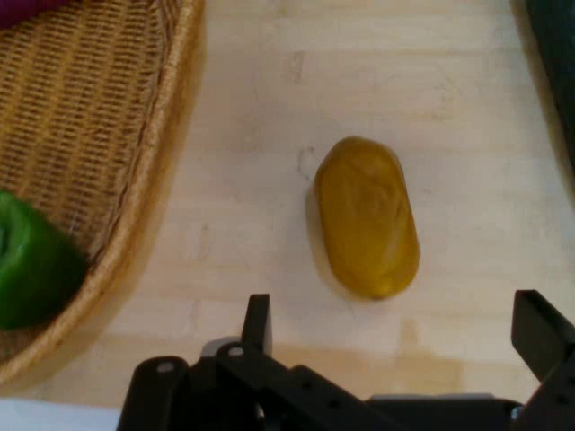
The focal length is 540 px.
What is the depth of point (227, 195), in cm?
34.7
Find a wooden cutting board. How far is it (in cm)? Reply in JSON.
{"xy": [430, 81], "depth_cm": 35.2}
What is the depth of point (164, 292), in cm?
33.3
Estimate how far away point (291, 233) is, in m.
0.332
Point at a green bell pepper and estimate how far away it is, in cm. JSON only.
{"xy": [31, 265], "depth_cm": 27.4}
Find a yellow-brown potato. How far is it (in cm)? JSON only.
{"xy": [366, 215], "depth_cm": 28.2}
